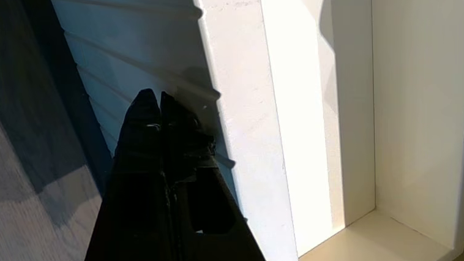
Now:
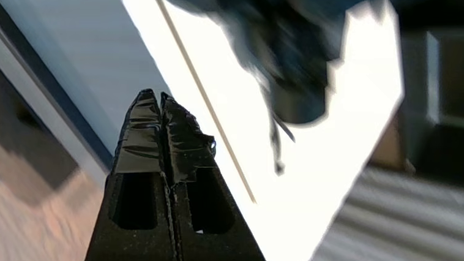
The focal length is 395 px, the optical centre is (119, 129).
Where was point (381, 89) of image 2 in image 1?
out of view
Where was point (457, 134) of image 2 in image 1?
out of view
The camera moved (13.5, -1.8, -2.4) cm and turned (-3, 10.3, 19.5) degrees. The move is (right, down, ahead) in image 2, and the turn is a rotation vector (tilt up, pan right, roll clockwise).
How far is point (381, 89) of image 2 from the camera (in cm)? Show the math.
In image 1: out of view, so can't triangulate
Estimated depth ≈ 45.9 cm
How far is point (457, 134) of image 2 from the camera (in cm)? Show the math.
In image 1: out of view, so can't triangulate
Estimated depth ≈ 68.0 cm
